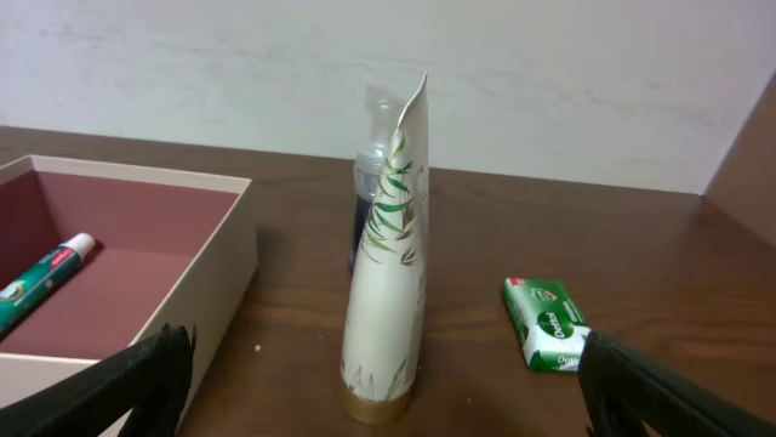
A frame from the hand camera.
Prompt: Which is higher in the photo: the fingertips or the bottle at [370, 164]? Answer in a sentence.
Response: The bottle at [370, 164] is higher in the photo.

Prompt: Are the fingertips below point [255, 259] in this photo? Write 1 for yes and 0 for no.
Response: 1.

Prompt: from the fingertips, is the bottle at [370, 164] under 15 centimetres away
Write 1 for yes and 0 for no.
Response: 0

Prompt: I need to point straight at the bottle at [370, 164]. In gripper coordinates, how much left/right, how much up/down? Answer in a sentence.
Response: It's 13 millimetres left and 23 millimetres down in the gripper's frame.

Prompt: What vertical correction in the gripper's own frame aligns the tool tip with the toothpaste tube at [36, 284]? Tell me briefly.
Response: The gripper should go 101 millimetres down.

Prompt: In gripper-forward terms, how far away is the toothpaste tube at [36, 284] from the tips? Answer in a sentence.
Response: Ignoring sideways offset, the toothpaste tube at [36, 284] is ahead of the fingertips along the gripper's pointing direction by 177 millimetres.

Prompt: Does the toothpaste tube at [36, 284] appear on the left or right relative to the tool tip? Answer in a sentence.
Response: The lateral correction needed for the toothpaste tube at [36, 284] is to the left.

